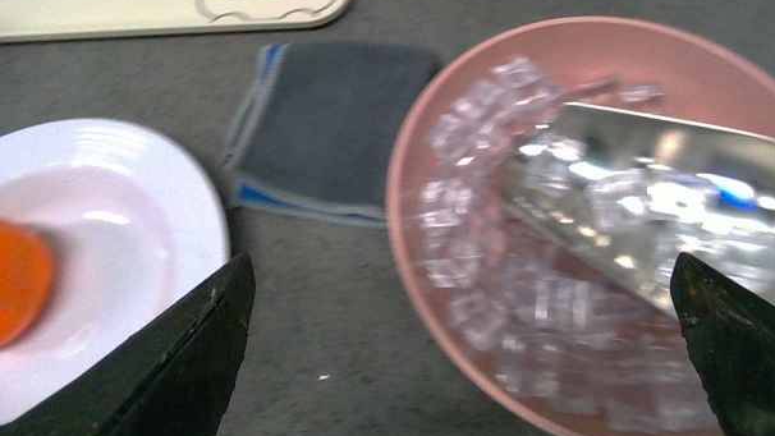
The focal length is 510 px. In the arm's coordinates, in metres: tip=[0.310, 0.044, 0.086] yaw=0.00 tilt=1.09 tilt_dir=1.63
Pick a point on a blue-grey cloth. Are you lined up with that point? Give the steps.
Blue-grey cloth: pixel (311, 138)
Where the gripper would land if lowered straight down: (458, 371)
Offset right in the picture ≈ -0.093 m
Offset up in the picture ≈ 0.153 m
Picture right, in the arm's axes = (cos(yaw), sin(yaw)) = (cos(0.00), sin(0.00)) = (1.000, 0.000)
Picture up, in the arm's axes = (-sin(yaw), cos(yaw)) = (0.000, 1.000)
Move = offset right × picture right + offset up × picture up = -0.093 × (1.000, 0.000) + 0.153 × (0.000, 1.000) = (-0.093, 0.153) m
Goal = tip + move = (0.310, 0.044) + (-0.093, 0.153) = (0.217, 0.197) m
Length of the move = √((-0.093)² + 0.153²) = 0.179 m
Lined up (within 0.02 m)? 0.179 ≥ 0.02, so no
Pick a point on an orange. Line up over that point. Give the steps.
Orange: pixel (27, 266)
Where the gripper would land if lowered straight down: (458, 371)
Offset right in the picture ≈ -0.237 m
Offset up in the picture ≈ 0.058 m
Picture right, in the arm's axes = (cos(yaw), sin(yaw)) = (cos(0.00), sin(0.00)) = (1.000, 0.000)
Picture up, in the arm's axes = (-sin(yaw), cos(yaw)) = (0.000, 1.000)
Move = offset right × picture right + offset up × picture up = -0.237 × (1.000, 0.000) + 0.058 × (0.000, 1.000) = (-0.237, 0.058) m
Goal = tip + move = (0.310, 0.044) + (-0.237, 0.058) = (0.073, 0.102) m
Length of the move = √((-0.237)² + 0.058²) = 0.244 m
Lined up before moving (within 0.02 m)? 0.244 ≥ 0.02, so no
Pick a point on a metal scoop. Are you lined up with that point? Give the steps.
Metal scoop: pixel (634, 189)
Where the gripper would land if lowered straight down: (458, 371)
Offset right in the picture ≈ 0.083 m
Offset up in the picture ≈ 0.077 m
Picture right, in the arm's axes = (cos(yaw), sin(yaw)) = (cos(0.00), sin(0.00)) = (1.000, 0.000)
Picture up, in the arm's axes = (-sin(yaw), cos(yaw)) = (0.000, 1.000)
Move = offset right × picture right + offset up × picture up = 0.083 × (1.000, 0.000) + 0.077 × (0.000, 1.000) = (0.083, 0.077) m
Goal = tip + move = (0.310, 0.044) + (0.083, 0.077) = (0.393, 0.121) m
Length of the move = √(0.083² + 0.077²) = 0.113 m
Lined up (within 0.02 m)? 0.113 ≥ 0.02, so no
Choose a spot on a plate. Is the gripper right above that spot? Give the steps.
Plate: pixel (125, 210)
Where the gripper would land if lowered straight down: (458, 371)
Offset right in the picture ≈ -0.206 m
Offset up in the picture ≈ 0.102 m
Picture right, in the arm's axes = (cos(yaw), sin(yaw)) = (cos(0.00), sin(0.00)) = (1.000, 0.000)
Picture up, in the arm's axes = (-sin(yaw), cos(yaw)) = (0.000, 1.000)
Move = offset right × picture right + offset up × picture up = -0.206 × (1.000, 0.000) + 0.102 × (0.000, 1.000) = (-0.206, 0.102) m
Goal = tip + move = (0.310, 0.044) + (-0.206, 0.102) = (0.104, 0.146) m
Length of the move = √((-0.206)² + 0.102²) = 0.230 m
Lined up (within 0.02 m)? 0.230 ≥ 0.02, so no
